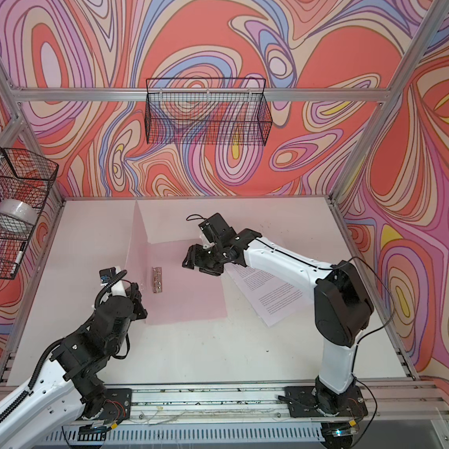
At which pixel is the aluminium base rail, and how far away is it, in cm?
(249, 413), 73.5 cm
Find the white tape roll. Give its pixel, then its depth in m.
(12, 214), 0.721 m
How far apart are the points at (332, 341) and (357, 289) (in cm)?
10.8
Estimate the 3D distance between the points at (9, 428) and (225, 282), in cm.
68.5
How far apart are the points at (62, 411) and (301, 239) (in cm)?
92.2
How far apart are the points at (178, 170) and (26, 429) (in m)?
0.928
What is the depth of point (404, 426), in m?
0.746
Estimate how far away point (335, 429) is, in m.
0.725
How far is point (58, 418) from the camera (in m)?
0.583
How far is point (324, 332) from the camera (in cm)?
53.3
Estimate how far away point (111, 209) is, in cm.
126.3
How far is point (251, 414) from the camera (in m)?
0.735
